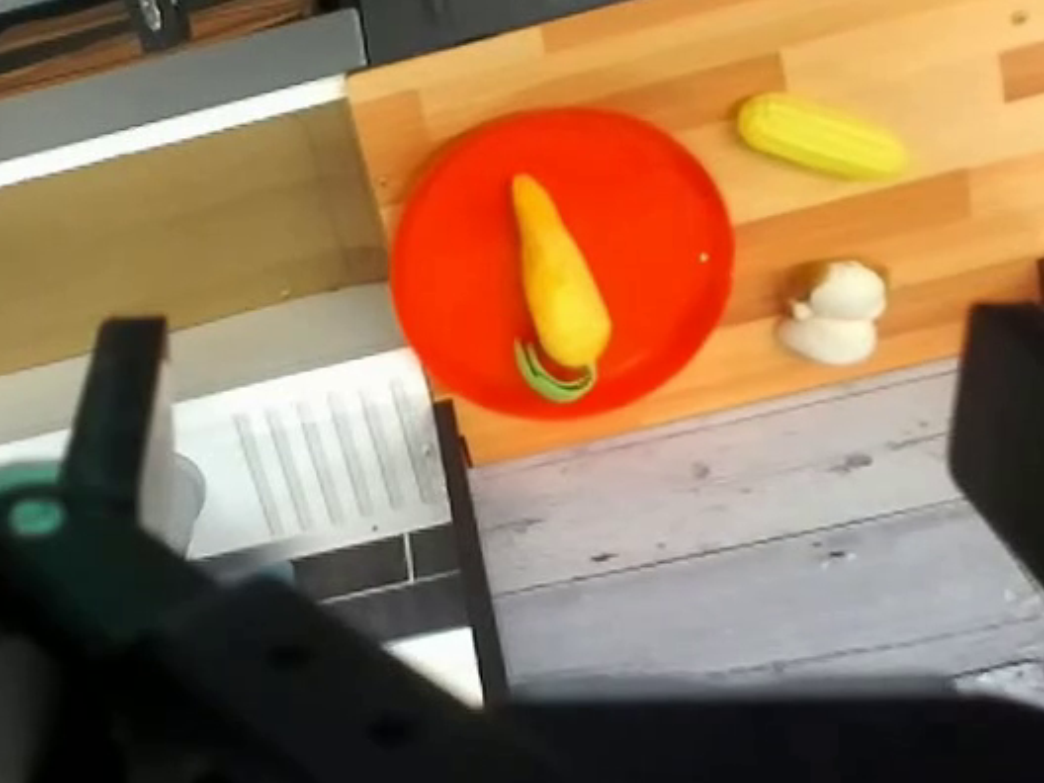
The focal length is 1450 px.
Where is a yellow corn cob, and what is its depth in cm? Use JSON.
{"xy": [819, 139], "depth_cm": 74.9}
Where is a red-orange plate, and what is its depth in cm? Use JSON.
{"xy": [455, 260], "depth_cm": 78.9}
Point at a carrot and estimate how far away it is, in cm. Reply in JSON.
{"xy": [556, 269], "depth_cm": 75.2}
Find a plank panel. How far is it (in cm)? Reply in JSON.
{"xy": [780, 536], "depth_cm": 73.3}
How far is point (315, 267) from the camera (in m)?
0.916
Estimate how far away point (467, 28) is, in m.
0.799
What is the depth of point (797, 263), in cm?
80.3
